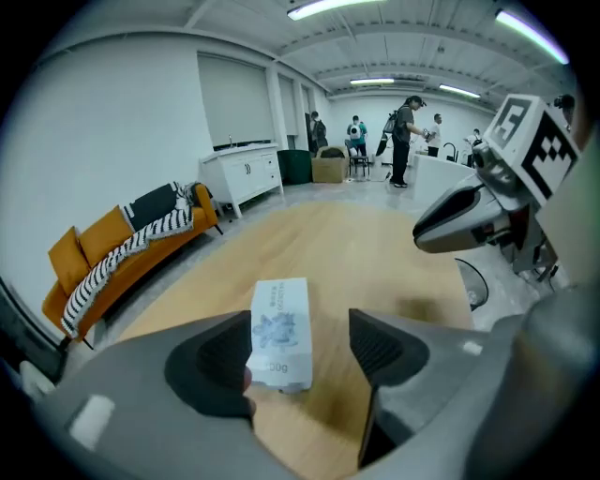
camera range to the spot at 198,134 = 1251mm
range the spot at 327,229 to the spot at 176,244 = 1199mm
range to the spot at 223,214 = 1809mm
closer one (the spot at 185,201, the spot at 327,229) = the spot at 327,229
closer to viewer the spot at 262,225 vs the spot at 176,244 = the spot at 262,225
